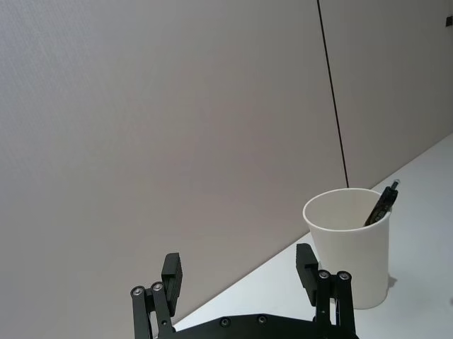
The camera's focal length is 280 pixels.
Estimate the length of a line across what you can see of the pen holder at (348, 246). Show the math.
True span: about 13.2 cm
Opposite edges: (337, 189), (379, 303)
Apparent span = sqrt((379 - 337)^2 + (303 - 189)^2) = 121 px
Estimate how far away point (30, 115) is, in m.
0.261
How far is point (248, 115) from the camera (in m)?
0.386
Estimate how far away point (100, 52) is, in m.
0.286
